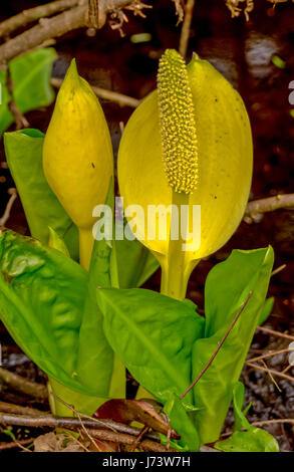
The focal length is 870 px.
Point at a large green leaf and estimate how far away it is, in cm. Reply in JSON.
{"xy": [237, 341], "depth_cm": 60.7}
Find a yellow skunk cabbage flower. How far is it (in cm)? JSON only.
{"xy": [187, 165], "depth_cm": 62.8}
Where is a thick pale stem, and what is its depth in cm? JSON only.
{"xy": [176, 256], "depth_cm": 67.6}
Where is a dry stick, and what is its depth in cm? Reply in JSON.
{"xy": [218, 347], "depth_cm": 59.5}
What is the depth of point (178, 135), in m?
0.620
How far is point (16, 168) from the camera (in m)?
0.701
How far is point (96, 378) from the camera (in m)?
0.656
